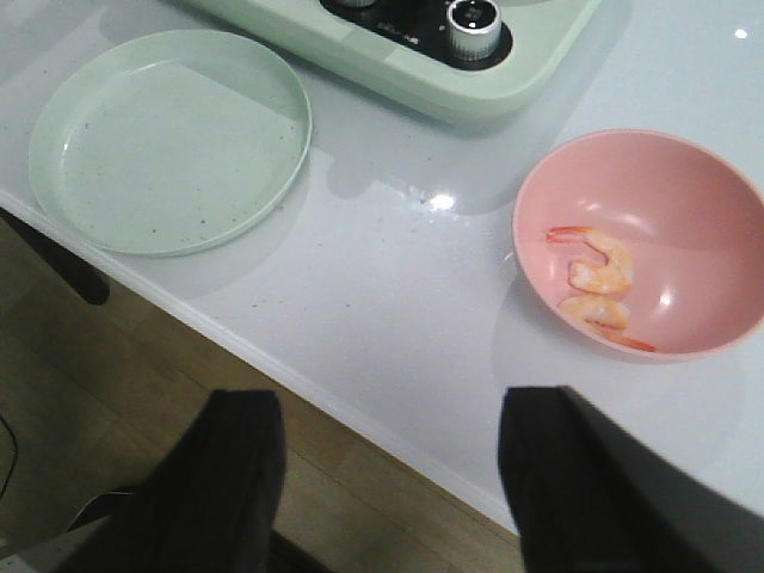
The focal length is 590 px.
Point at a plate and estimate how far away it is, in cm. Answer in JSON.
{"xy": [171, 143], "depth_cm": 40.7}
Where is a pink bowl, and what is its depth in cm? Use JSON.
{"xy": [677, 205], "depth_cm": 34.3}
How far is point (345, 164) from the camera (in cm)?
39.9
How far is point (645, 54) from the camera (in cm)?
43.7
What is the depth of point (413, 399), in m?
0.328
